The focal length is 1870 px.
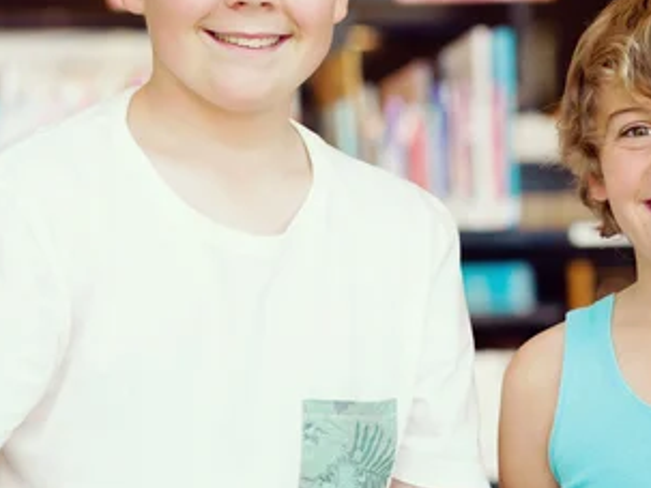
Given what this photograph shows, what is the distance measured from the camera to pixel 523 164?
3579 mm

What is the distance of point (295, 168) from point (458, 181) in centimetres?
209

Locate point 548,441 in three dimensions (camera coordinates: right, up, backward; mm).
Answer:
(196, -174, -1633)

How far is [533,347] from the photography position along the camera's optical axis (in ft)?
5.51

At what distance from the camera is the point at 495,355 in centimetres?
362

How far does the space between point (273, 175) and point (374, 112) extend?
2.28 m

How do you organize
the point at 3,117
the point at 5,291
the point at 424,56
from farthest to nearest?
the point at 424,56
the point at 3,117
the point at 5,291

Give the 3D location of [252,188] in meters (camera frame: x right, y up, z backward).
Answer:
(-0.06, 0.04, -1.47)

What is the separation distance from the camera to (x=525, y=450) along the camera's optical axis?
165 cm

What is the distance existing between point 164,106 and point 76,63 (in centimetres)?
268

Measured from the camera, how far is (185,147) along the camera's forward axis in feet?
4.78

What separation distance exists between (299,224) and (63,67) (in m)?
2.73

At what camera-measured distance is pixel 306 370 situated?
141cm

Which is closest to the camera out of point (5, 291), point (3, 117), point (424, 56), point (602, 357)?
point (5, 291)

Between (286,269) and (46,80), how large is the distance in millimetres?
2175

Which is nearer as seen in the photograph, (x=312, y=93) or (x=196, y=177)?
(x=196, y=177)

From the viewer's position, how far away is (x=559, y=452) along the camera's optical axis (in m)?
1.61

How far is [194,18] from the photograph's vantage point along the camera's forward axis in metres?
1.42

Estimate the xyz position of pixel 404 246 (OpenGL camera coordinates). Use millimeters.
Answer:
(64, -2, -1502)

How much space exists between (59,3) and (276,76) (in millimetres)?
6182

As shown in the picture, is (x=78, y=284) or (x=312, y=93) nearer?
(x=78, y=284)

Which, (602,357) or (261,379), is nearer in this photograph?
(261,379)

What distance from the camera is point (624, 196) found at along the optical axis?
1.59 meters
